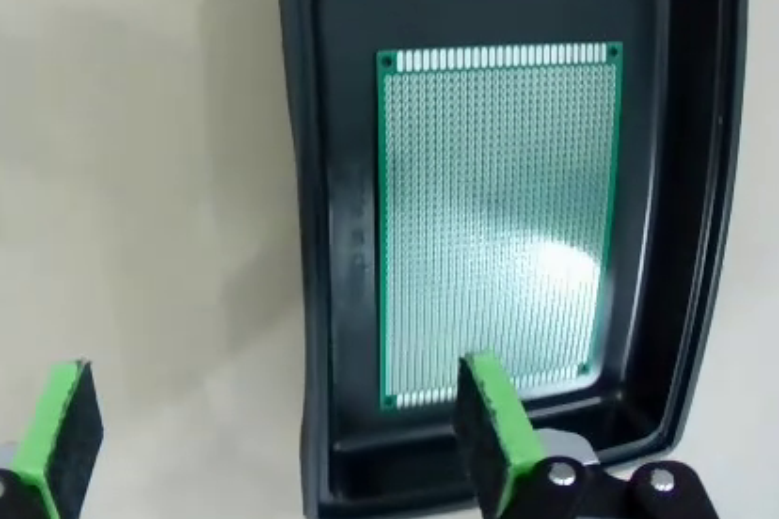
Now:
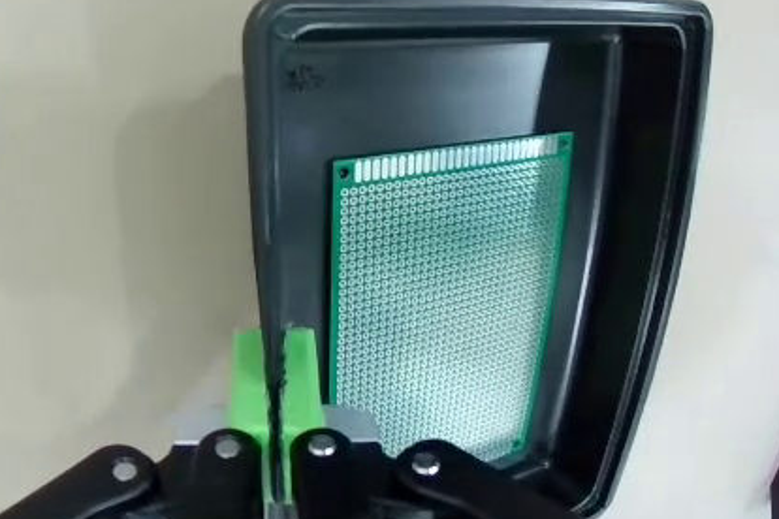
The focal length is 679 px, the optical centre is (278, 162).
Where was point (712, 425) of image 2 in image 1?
[773, 388]
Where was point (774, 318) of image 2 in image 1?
out of view
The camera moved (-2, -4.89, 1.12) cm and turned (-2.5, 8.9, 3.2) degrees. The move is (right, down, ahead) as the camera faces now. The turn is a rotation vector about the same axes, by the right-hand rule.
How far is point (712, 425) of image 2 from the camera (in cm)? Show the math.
Same point in image 1: (773, 388)
Lens distortion: too large to triangulate
Depth by eye ≈ 27.3 cm
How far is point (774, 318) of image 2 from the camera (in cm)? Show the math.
Same point in image 1: out of view, so can't triangulate
Depth by eye ≈ 26.1 cm
